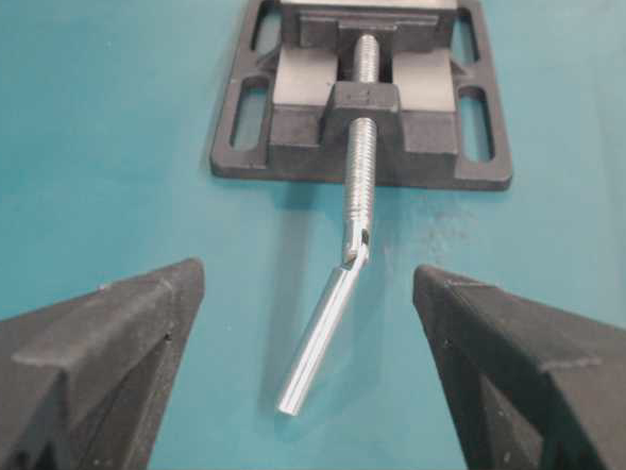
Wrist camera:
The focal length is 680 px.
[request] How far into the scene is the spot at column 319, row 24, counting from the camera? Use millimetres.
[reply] about 399 millimetres
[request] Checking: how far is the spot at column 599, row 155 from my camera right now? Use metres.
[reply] about 0.393 metres
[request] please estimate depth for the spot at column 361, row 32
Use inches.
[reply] about 15.5 inches
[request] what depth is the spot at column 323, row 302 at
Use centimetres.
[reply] about 28.2 centimetres
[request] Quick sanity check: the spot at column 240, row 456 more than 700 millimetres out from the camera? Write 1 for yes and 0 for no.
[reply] 0
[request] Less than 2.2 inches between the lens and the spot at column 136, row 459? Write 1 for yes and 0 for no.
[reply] 0
